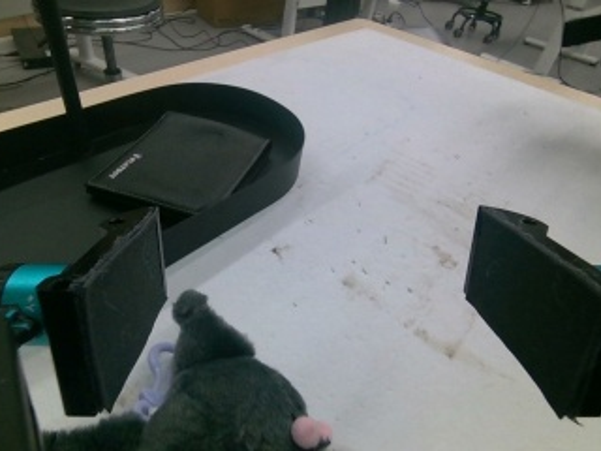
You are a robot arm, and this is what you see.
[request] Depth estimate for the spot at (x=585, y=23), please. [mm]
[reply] 391 millimeters
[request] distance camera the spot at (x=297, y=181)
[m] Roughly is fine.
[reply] 0.33 meters
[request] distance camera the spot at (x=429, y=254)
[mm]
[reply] 286 millimeters
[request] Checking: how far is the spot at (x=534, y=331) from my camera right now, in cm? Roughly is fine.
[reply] 8 centimeters
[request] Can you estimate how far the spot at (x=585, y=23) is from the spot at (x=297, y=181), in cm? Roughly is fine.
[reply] 31 centimeters
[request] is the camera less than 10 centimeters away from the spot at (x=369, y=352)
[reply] no
